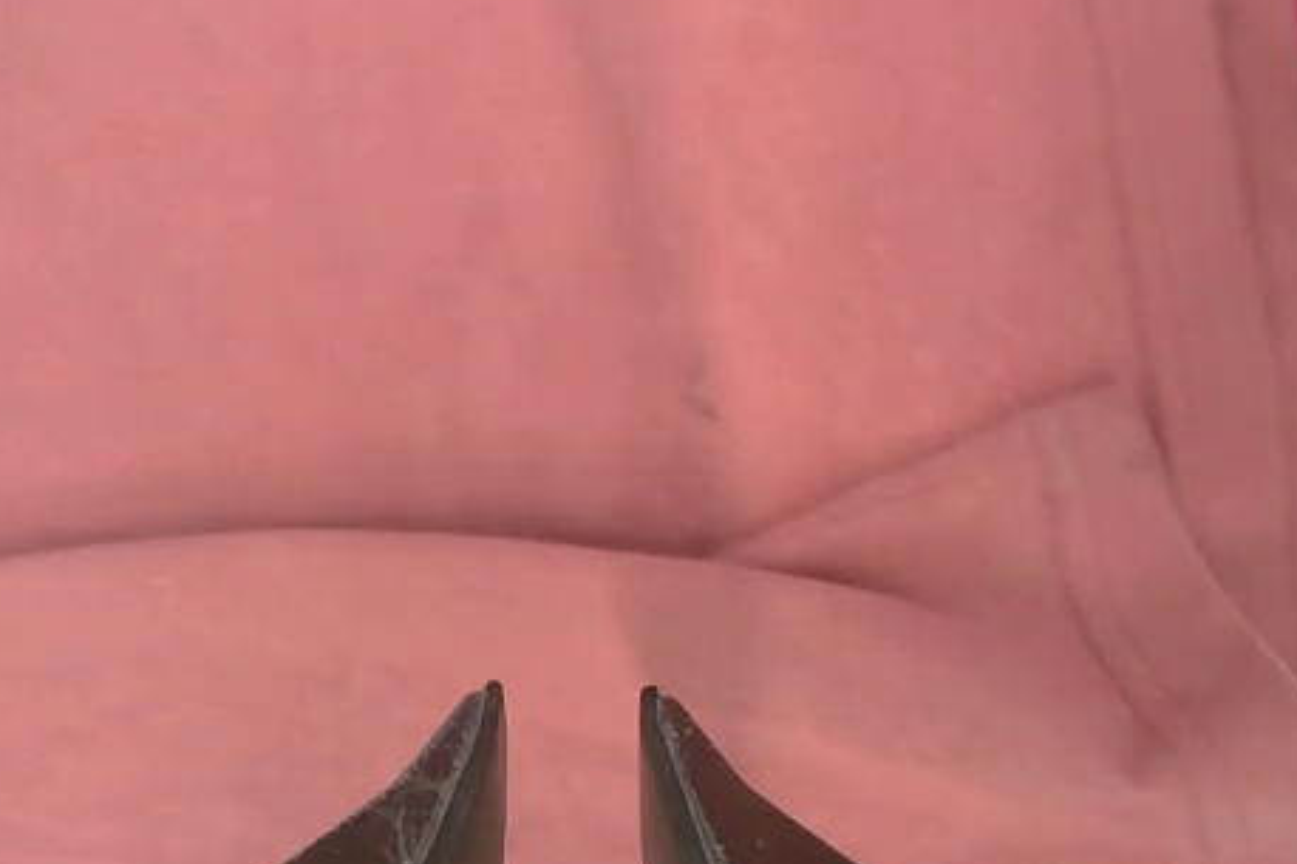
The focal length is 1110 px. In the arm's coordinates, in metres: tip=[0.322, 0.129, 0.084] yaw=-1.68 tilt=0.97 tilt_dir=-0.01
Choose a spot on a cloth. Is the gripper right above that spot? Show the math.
Cloth: pixel (264, 324)
Spot straight below the gripper: (621, 710)
Error right in the picture ≈ -0.073 m
Error up in the picture ≈ 0.080 m
Picture right, in the arm's axes = (cos(yaw), sin(yaw)) = (cos(-1.68), sin(-1.68)) = (-0.109, -0.994)
Picture up, in the arm's axes = (-sin(yaw), cos(yaw)) = (0.994, -0.109)
Move = error right × picture right + error up × picture up = -0.073 × (-0.109, -0.994) + 0.080 × (0.994, -0.109) = (0.087, 0.064) m
New position = tip + move = (0.322, 0.129) + (0.087, 0.064) = (0.409, 0.193) m
Distance to move = √(0.087² + 0.064²) = 0.108 m
Lined up (within 0.02 m)? 0.108 ≥ 0.02, so no
